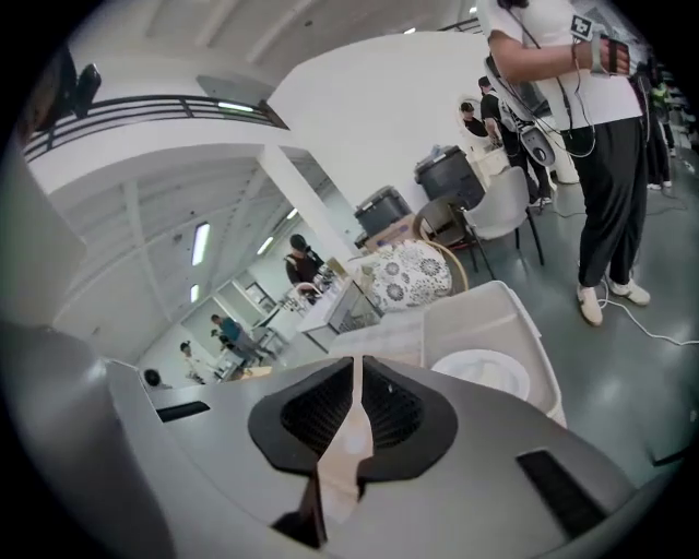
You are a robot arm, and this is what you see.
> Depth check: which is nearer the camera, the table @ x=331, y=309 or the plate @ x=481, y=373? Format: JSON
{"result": "plate"}
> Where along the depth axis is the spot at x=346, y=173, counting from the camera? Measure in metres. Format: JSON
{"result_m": 2.19}
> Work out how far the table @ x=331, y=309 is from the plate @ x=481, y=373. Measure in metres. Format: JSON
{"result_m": 1.28}
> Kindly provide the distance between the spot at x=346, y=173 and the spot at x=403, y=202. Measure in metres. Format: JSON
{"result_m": 1.06}
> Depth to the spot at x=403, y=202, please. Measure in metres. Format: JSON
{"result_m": 1.75}
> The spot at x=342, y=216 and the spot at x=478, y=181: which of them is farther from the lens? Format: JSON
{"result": "spot at x=342, y=216"}
